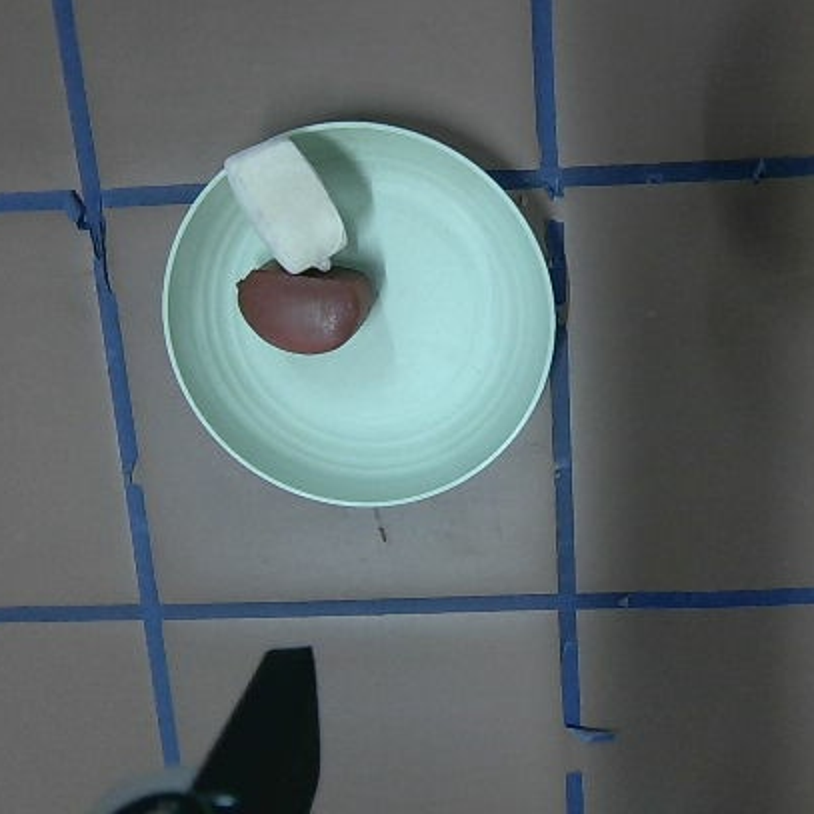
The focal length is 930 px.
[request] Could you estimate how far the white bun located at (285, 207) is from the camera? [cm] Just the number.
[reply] 43.8
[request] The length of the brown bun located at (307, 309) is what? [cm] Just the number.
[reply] 6.2
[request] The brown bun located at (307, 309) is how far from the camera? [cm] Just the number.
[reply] 45.2
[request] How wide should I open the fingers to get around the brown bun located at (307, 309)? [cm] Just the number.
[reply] 3.8
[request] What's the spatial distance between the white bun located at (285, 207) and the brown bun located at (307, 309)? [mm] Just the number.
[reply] 50
